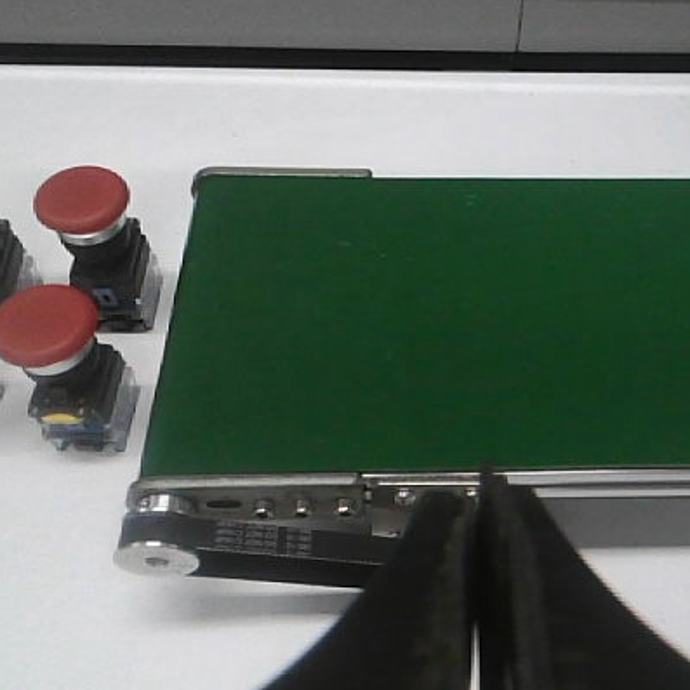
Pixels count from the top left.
To grasp the red button at (86, 197), what opening width is needed?
Answer: 38mm
How much distance separates the camera from the red button at (86, 197)?
Answer: 370mm
